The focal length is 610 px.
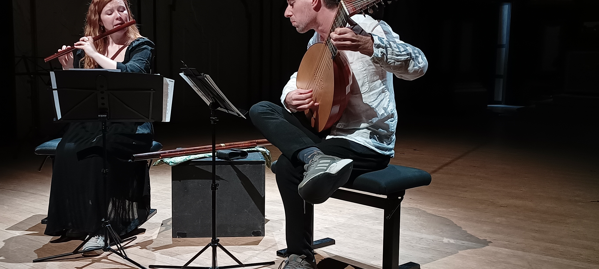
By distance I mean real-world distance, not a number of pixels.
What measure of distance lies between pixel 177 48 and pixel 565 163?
466 cm

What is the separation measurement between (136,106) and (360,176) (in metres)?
0.99

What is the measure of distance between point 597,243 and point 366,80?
1484mm

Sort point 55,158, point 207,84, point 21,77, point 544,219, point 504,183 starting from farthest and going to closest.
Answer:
point 21,77
point 504,183
point 544,219
point 55,158
point 207,84

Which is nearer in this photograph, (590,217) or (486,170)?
(590,217)

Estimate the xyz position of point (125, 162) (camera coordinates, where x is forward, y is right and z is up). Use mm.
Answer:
(2889, -834, -133)

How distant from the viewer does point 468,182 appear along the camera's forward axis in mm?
4440

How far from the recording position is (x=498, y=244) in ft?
9.63

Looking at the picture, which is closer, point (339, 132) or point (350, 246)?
point (339, 132)

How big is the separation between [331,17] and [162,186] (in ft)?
7.05

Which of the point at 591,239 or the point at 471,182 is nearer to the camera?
the point at 591,239

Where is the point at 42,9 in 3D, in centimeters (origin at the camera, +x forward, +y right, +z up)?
(595, -256, 125)

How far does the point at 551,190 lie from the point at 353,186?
2396 millimetres

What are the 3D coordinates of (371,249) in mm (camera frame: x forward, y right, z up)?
(2841, 326, -526)

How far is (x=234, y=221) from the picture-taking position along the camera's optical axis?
2940 mm

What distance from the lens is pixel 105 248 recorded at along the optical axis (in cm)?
269

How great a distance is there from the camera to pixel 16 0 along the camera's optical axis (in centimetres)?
572

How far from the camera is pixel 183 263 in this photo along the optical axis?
258 centimetres

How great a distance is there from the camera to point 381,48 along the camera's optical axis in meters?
2.16

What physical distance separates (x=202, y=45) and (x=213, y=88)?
20.0 ft

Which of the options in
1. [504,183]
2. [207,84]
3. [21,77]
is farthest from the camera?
[21,77]

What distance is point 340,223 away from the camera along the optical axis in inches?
129

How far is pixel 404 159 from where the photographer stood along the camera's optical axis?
5443 mm
